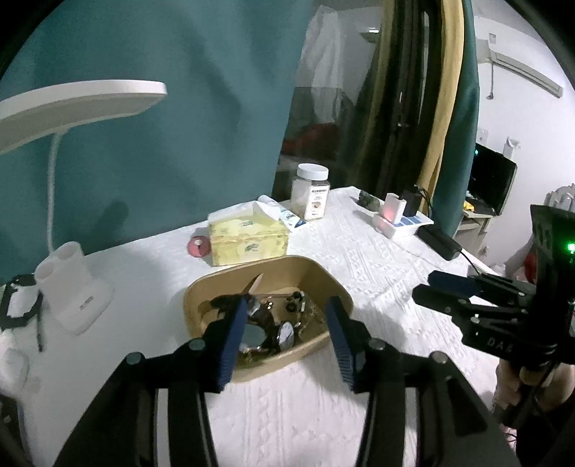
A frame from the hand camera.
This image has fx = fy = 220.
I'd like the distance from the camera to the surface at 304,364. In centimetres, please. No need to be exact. Around 21 cm.
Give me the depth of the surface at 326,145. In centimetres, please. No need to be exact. I'd estimate 132 cm.
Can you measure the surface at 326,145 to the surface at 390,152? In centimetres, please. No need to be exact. Close to 50 cm.
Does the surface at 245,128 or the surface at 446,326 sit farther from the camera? The surface at 245,128, I'd say.
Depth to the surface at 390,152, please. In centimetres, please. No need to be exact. The depth is 94 cm.
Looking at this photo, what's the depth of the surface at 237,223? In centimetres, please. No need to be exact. I'd say 33 cm.
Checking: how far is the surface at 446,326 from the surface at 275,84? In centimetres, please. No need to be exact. 48 cm or so.
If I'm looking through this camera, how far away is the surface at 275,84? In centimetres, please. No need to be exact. The depth is 30 cm.
